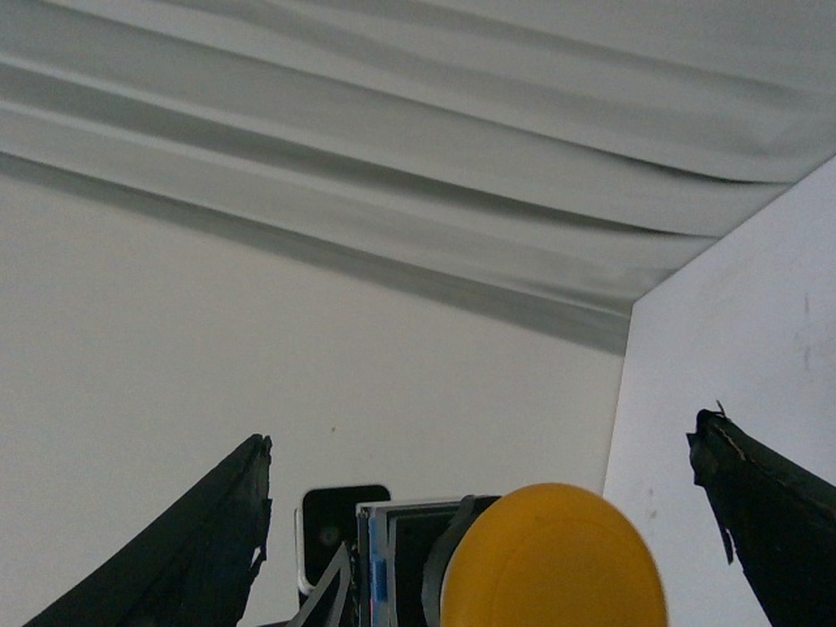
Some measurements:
To center on the yellow cap, the arm must translate right.
